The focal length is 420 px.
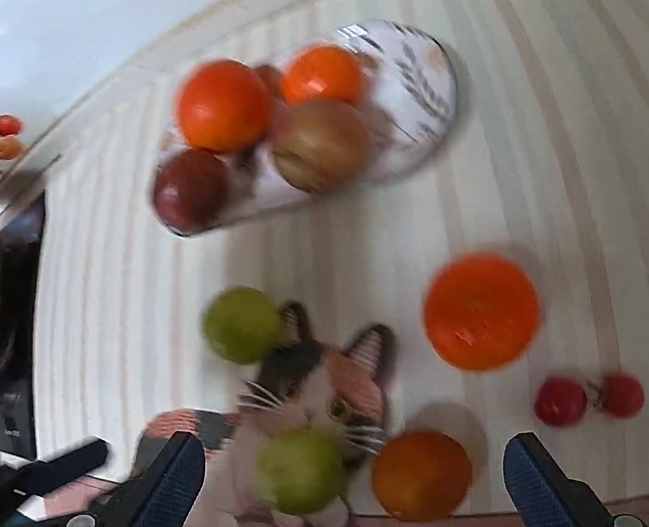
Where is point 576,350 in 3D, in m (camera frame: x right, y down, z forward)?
(0.147, 0.047, 0.211)

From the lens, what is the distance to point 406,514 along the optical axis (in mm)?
186

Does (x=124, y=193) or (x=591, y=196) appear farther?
(x=124, y=193)

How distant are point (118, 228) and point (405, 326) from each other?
13.35 inches

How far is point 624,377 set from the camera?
0.598 feet

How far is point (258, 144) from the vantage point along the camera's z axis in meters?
0.352

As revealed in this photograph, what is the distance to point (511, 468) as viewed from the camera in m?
0.095

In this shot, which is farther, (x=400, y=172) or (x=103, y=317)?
(x=103, y=317)

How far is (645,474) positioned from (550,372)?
0.091 meters

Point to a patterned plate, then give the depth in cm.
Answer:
(438,84), 27.5 cm

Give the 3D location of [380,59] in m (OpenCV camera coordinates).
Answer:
(0.043, -0.168, 0.316)

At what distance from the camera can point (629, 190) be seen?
0.218 metres

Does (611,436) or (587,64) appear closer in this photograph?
(611,436)

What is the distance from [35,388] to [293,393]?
1.378 feet

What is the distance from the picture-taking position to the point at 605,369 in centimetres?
20.0

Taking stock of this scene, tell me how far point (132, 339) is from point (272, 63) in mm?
289

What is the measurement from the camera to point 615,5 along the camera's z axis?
0.248m

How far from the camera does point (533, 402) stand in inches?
8.44
